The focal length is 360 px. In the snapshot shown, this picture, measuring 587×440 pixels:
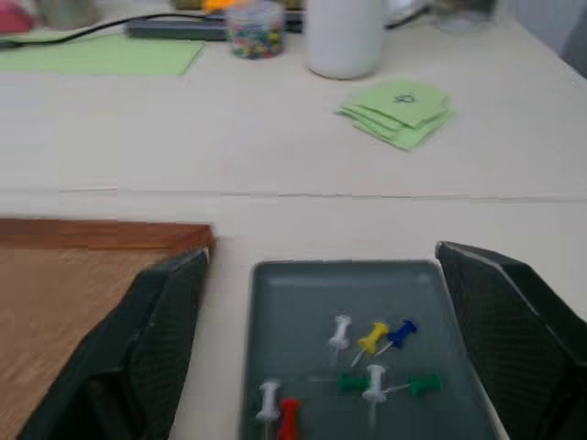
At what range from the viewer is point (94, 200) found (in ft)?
0.810

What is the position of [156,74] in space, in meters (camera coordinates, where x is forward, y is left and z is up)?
(0.385, 0.142, 0.155)

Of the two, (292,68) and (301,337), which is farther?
(292,68)

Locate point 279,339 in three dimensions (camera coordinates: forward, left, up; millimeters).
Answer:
(184, 5, -61)

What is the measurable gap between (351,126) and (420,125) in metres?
0.058

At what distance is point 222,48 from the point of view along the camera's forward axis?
17.09 inches

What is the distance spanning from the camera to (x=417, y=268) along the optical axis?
0.663 feet

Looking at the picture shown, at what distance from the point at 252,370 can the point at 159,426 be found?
11.0 centimetres

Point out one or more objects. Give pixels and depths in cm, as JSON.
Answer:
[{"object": "pushpins", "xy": [376, 382], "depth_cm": 16.6}, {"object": "tray", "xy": [276, 368], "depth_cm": 17.4}]

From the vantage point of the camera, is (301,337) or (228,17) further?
(228,17)

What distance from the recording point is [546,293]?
0.066m

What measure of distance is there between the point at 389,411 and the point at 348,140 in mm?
204

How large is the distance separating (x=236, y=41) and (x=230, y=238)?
27.0 cm

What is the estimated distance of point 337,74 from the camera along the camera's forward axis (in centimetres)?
36.3

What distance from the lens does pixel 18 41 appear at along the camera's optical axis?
452 millimetres

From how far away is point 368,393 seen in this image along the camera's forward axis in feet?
0.536

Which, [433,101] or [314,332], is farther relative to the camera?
[433,101]

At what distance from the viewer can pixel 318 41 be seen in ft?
1.136
